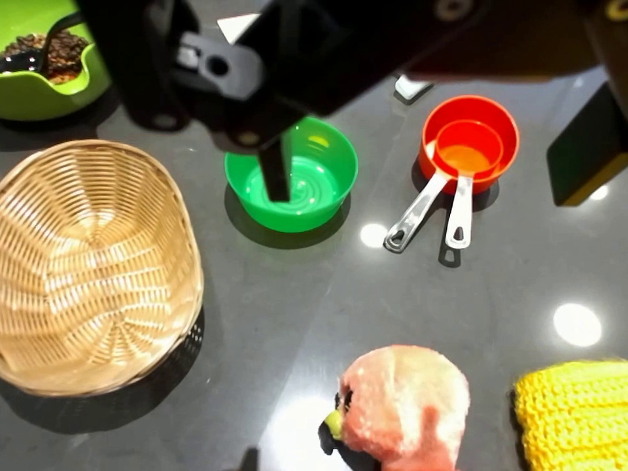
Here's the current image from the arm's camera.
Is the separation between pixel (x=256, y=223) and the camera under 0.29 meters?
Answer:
no
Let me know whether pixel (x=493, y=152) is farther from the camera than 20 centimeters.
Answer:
yes
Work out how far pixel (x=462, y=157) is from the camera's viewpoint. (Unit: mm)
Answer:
520
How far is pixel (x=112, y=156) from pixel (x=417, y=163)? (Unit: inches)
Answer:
12.7
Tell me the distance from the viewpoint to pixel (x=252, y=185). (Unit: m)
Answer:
0.480
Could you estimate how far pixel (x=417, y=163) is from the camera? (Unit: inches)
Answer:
21.6
